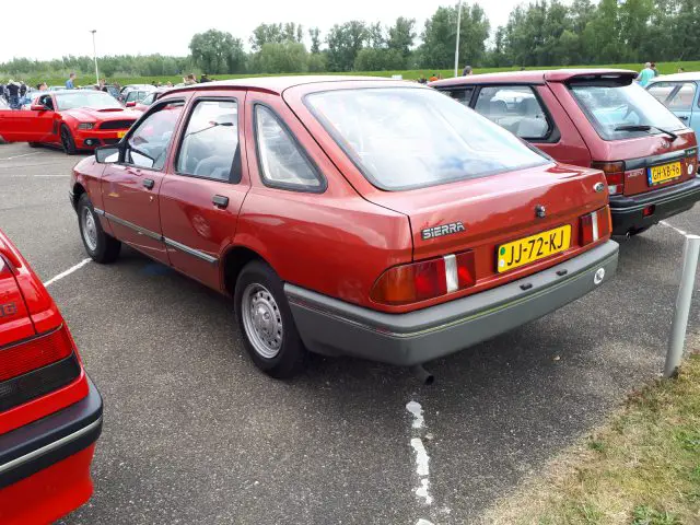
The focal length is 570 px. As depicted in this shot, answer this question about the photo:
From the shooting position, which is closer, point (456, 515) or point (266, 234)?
point (456, 515)

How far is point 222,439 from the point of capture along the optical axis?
2.74 meters

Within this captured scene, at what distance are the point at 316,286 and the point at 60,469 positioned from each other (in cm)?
126

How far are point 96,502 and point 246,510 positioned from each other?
0.63 metres

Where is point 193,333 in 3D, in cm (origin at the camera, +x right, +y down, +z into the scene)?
(-107, 48, 391)

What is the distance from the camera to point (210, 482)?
2.44m

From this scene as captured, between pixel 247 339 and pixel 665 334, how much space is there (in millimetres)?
2670

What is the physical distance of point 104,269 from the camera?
5266mm

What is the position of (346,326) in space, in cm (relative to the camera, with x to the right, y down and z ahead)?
(-2, 28, 251)

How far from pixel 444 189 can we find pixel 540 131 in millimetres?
2619

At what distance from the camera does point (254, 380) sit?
328cm

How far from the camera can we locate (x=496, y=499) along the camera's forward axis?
230cm

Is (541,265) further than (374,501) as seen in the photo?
Yes

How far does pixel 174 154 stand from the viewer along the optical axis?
12.4ft

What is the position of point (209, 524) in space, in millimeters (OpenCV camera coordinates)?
(-544, 1013, 2211)

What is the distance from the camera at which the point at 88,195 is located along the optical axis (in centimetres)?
516

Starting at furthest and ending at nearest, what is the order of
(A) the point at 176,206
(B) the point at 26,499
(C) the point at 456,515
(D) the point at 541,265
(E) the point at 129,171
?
(E) the point at 129,171, (A) the point at 176,206, (D) the point at 541,265, (C) the point at 456,515, (B) the point at 26,499

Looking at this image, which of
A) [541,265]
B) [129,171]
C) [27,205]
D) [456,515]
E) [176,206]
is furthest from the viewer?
[27,205]

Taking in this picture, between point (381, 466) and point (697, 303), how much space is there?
2917 millimetres

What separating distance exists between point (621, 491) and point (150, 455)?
2.04 m

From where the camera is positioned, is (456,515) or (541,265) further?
(541,265)

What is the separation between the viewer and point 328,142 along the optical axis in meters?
2.76

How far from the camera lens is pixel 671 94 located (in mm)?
8328
